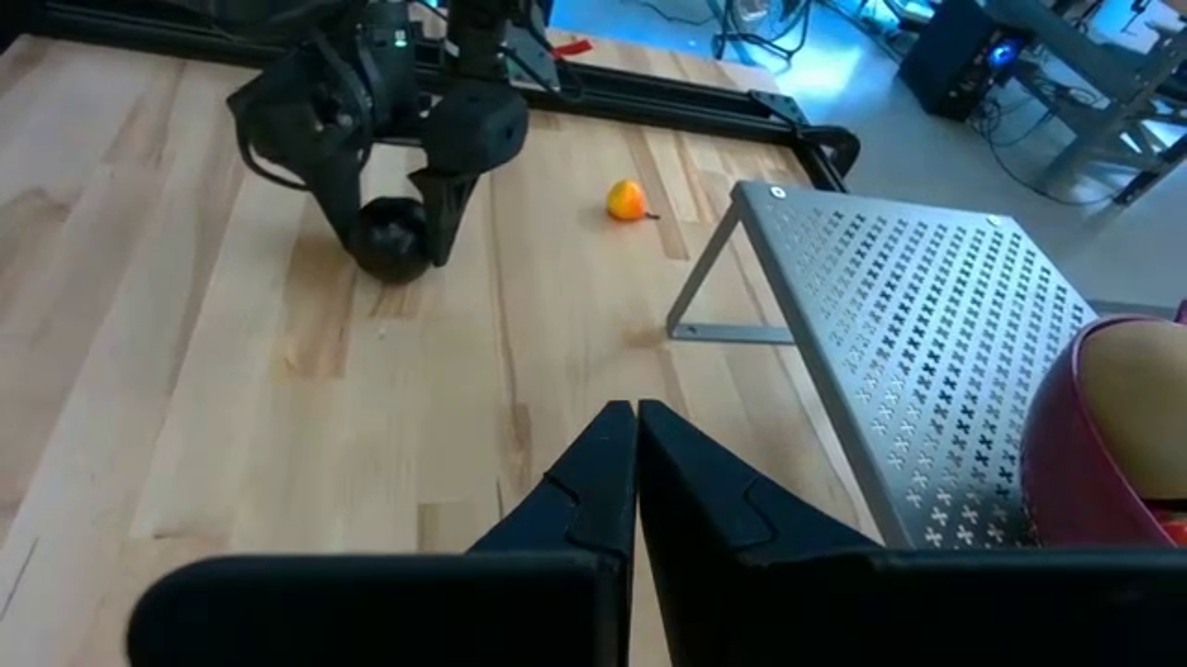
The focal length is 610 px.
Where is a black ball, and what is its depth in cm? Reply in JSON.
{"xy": [390, 238], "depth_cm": 38.9}
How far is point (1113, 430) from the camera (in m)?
0.185
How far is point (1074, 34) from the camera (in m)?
2.706
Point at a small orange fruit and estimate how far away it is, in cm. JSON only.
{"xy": [624, 201], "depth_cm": 51.1}
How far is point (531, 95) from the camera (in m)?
0.593
